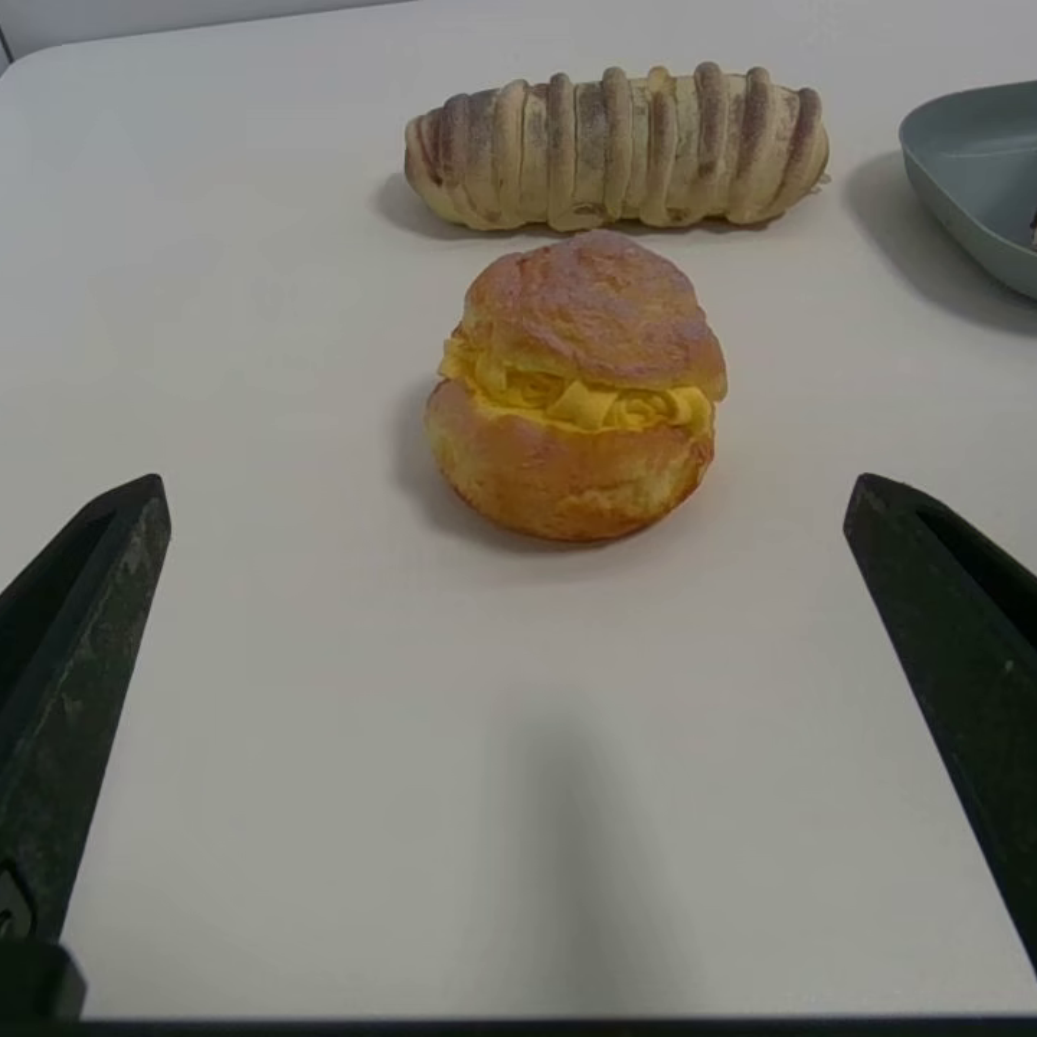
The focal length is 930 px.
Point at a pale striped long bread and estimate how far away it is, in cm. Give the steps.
Position in the image: (664, 149)
Edges: (406, 154), (827, 139)
Apparent span = √((827 - 406)² + (154 - 139)²) = 421 px
True span ≈ 14.7 cm
Distance from the camera = focal length × true span / apparent span = 930 × 14.7 / 421 = 32.5 cm
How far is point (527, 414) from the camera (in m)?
0.222
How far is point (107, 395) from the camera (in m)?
0.304
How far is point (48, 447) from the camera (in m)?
0.288
